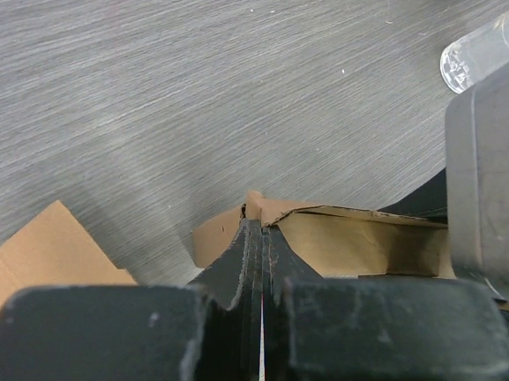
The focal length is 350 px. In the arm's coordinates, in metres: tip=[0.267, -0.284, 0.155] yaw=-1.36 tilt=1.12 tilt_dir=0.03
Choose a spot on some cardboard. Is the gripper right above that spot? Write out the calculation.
Cardboard: pixel (51, 251)
Spot straight below the gripper: (261, 230)
Error right in the image ~ -0.100 m
Error up in the image ~ -0.007 m
Image right, in the arm's axes = (cos(yaw), sin(yaw)) = (cos(-1.36), sin(-1.36)) = (0.209, -0.978)
Image up, in the arm's axes = (-sin(yaw), cos(yaw)) = (0.978, 0.209)
Move = error right * image right + error up * image up = -0.100 * (0.209, -0.978) + (-0.007) * (0.978, 0.209) = (-0.028, 0.096) m
Goal = tip + move = (0.267, -0.284) + (-0.028, 0.096) = (0.239, -0.188) m
Distance to move = sqrt((-0.028)**2 + 0.096**2) = 0.100 m
Lined up (within 0.02 m)? 0.100 >= 0.02, so no
